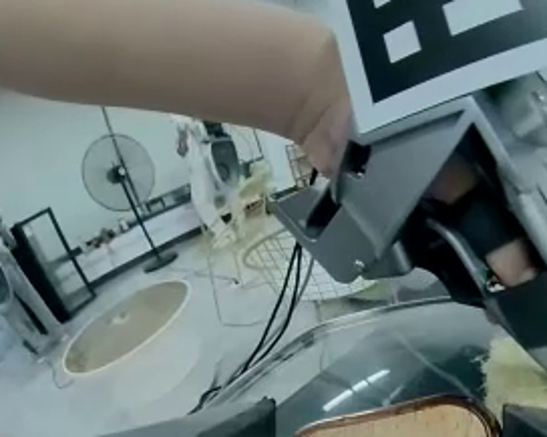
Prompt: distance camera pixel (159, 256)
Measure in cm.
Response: about 395.5 cm

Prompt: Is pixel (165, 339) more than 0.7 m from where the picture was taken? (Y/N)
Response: Y

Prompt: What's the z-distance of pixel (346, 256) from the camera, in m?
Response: about 0.141 m

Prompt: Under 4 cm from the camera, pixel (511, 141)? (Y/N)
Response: N

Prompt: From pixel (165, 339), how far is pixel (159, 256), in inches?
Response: about 113.3 in

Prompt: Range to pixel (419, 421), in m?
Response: about 0.076 m

